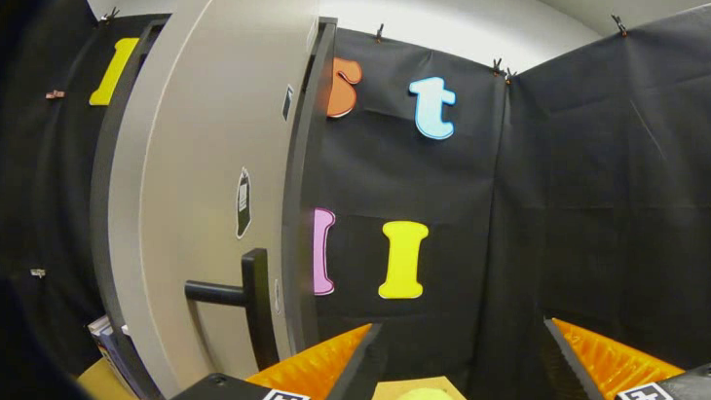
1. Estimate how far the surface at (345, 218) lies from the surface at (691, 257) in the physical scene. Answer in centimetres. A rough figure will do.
About 89 cm, straight-line.
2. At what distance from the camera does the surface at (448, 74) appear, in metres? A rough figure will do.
I'd say 0.99 m.
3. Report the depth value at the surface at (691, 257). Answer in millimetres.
It's about 329 mm away.
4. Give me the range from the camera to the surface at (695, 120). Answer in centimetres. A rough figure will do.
Somewhere near 32 cm.
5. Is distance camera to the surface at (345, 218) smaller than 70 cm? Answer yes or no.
no
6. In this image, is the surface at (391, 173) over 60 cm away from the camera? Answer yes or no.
yes
